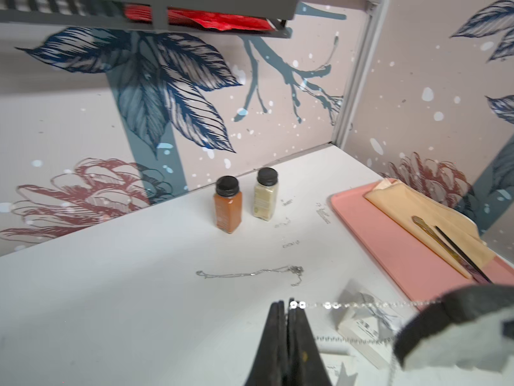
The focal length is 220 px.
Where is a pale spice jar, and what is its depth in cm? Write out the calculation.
Location: (266, 197)
Endpoints: (261, 219), (269, 167)
Size in pixels = √((269 - 261)² + (219 - 167)²) = 53 px
True size ≈ 11.1 cm
Distance = focal length × true size / size in pixels = 220 × 11.1 / 53 = 46.1 cm
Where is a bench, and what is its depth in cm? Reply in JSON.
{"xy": [111, 300], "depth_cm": 32.7}
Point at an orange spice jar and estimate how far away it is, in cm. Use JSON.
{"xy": [229, 206], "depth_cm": 39.8}
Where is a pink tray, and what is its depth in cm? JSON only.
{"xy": [395, 241], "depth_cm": 48.7}
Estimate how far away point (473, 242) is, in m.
0.490
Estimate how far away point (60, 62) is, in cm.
31.3
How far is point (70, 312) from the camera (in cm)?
30.8
